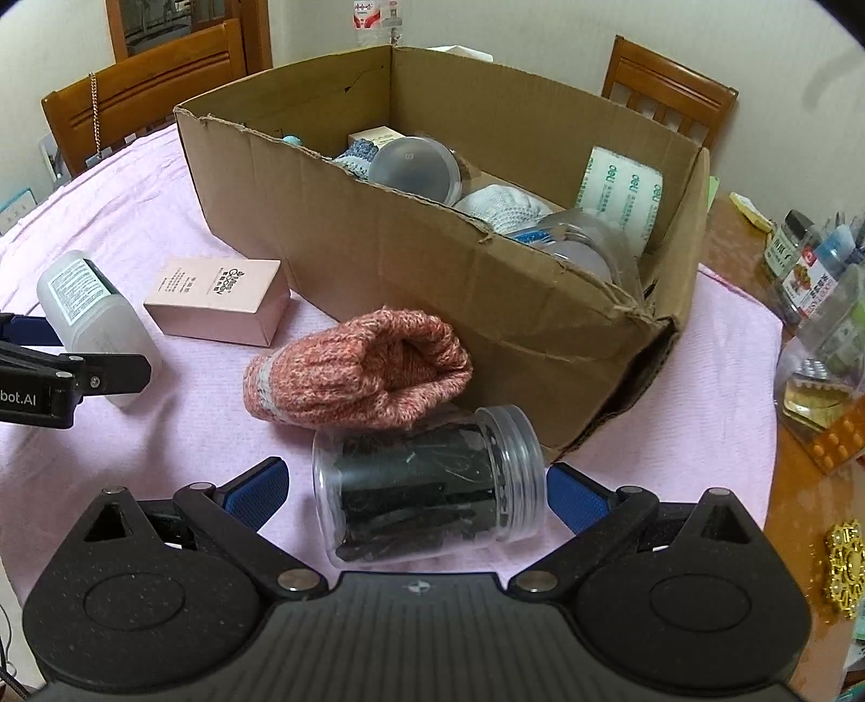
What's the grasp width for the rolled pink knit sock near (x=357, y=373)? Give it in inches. Roughly 1.4 in
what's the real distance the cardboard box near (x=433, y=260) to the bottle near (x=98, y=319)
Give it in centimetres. Roughly 15.5 cm
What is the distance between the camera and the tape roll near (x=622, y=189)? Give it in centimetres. Roughly 19.5 cm
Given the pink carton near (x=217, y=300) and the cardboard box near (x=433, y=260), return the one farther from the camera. The pink carton
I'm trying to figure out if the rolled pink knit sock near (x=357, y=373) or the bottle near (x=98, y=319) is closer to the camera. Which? The rolled pink knit sock
